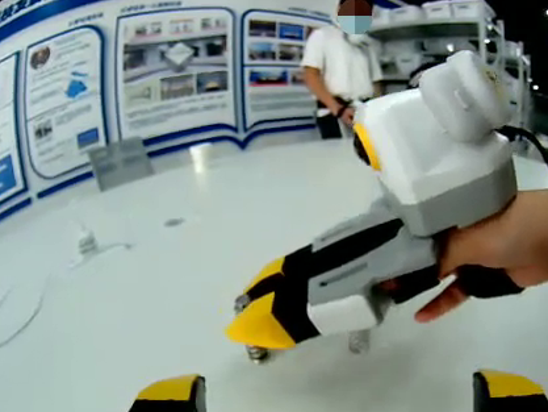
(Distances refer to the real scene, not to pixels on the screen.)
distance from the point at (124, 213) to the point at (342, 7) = 1595 millimeters
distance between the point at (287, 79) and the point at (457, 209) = 2587 millimeters
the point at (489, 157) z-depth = 89 millimeters
